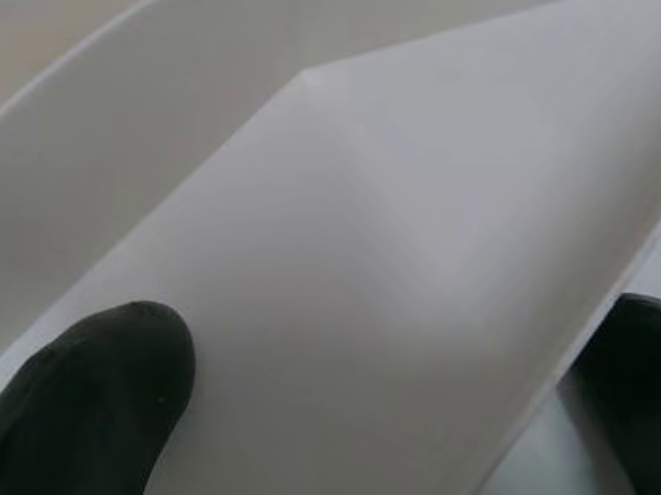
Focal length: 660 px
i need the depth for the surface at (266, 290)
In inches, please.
about 4.5 inches
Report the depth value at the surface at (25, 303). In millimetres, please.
about 110 millimetres
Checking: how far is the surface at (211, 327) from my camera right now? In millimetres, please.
about 111 millimetres
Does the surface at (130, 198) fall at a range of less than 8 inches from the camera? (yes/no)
yes
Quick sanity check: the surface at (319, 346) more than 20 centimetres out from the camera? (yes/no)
no
